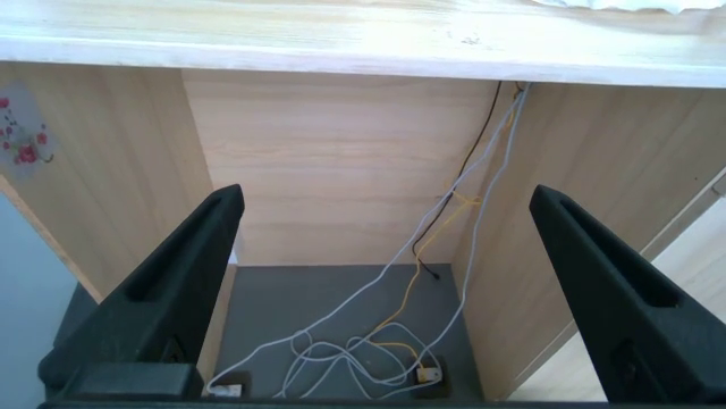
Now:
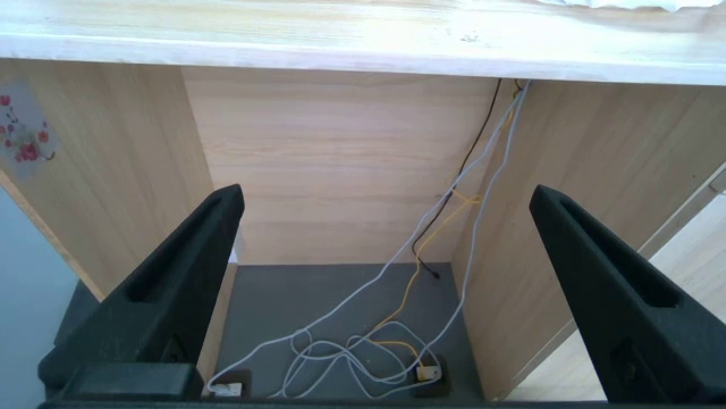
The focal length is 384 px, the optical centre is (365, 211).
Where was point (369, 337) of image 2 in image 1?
[369, 339]
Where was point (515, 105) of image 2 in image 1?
[516, 106]
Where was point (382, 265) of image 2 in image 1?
[383, 266]
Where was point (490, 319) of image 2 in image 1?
[491, 321]
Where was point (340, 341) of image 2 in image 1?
[340, 342]
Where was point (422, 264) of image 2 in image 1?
[422, 265]
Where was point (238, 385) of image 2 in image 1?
[238, 387]
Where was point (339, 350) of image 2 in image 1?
[339, 351]
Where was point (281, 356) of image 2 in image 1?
[281, 357]
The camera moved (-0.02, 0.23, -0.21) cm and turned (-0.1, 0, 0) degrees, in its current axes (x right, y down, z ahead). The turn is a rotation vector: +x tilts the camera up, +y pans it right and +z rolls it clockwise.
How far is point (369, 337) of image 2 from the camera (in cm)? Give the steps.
In image 1: (369, 339)
Lens distortion: small
Without the rotation = (369, 339) rotated by (0.1, 0, 0) degrees = (369, 338)
Shift in y = 338 - 337 = 1 px, too small to triangulate
Estimated depth: about 116.3 cm
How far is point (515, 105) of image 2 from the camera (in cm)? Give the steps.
In image 1: (516, 106)
Lens distortion: small
Without the rotation = (516, 106) rotated by (0.1, 0, 0) degrees = (516, 105)
Shift in x = 516 - 515 = 1 px, too small to triangulate
Estimated depth: about 87.1 cm
